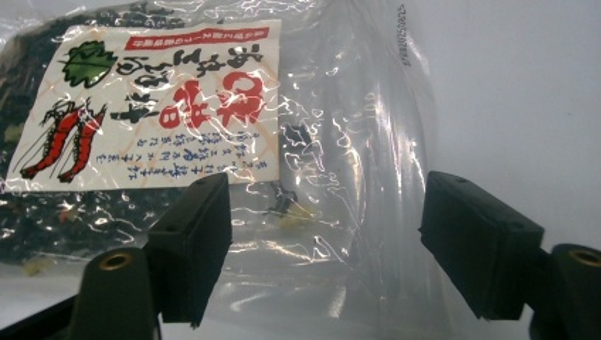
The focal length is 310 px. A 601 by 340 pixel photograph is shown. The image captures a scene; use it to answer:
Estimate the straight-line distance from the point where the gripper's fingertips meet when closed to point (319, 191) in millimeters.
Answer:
16

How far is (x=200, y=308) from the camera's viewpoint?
7.1cm

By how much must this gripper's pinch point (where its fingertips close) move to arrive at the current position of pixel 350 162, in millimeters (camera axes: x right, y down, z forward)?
(13, -10, 22)

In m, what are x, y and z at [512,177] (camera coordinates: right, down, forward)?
(0.096, 0.004, 0.138)

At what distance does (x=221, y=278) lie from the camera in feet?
0.437

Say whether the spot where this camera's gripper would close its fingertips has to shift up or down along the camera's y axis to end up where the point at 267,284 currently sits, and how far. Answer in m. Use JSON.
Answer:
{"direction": "down", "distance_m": 0.042}

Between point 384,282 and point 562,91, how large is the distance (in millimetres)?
133

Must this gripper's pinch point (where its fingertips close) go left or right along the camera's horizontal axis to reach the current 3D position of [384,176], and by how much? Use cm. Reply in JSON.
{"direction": "right", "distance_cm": 3.1}

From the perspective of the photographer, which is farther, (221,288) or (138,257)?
(221,288)

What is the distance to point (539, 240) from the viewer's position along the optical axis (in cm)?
6.4

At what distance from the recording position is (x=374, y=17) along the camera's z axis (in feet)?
0.633

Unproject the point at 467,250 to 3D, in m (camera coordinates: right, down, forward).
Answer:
(0.042, 0.020, 0.076)

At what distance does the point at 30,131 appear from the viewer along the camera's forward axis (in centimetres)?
14.4

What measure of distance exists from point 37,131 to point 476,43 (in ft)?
0.763

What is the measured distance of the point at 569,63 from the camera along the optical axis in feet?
0.529

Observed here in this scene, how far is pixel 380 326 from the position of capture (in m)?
0.118

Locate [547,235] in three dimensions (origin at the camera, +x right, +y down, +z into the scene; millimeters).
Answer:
(102, 27, 126)

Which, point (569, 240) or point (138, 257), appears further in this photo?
point (569, 240)

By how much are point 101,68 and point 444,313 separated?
0.195 meters

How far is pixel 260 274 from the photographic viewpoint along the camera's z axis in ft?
0.434

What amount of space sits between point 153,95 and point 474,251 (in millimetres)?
146

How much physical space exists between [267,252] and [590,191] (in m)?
0.142

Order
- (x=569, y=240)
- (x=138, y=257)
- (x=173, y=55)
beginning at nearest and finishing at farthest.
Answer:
(x=138, y=257)
(x=569, y=240)
(x=173, y=55)

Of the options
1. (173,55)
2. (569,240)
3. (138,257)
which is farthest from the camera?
(173,55)

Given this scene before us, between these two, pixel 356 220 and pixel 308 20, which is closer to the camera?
pixel 356 220

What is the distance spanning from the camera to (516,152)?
143mm

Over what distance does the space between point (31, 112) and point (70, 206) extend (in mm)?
56
